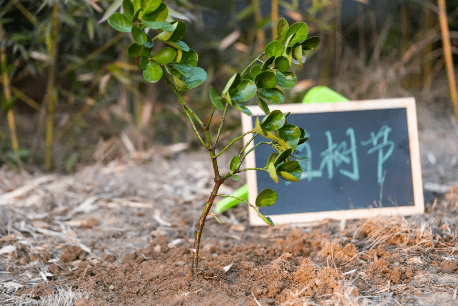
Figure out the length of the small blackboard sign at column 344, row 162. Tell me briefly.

29.6 centimetres end to end.

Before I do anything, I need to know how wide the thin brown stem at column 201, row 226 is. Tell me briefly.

0.8 centimetres wide.

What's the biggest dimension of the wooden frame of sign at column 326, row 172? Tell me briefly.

Around 29.3 centimetres long.

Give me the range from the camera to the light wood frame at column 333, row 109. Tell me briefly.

104.4 centimetres, roughly.

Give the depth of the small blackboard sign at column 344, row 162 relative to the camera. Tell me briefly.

Looks like 103.5 centimetres.

